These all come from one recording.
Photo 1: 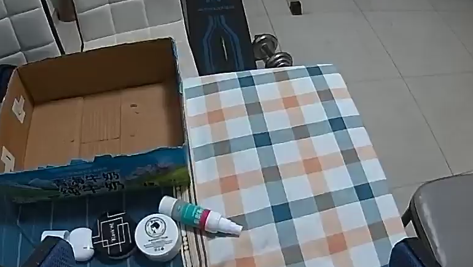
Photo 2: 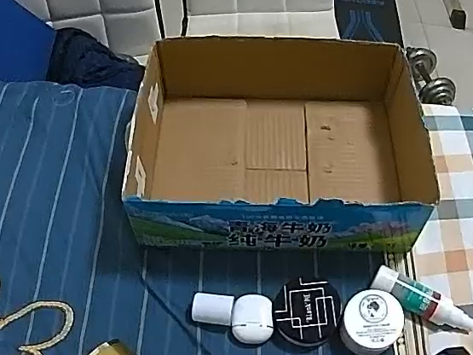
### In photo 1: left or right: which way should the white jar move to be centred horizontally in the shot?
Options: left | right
right

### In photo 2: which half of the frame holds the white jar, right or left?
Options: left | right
right

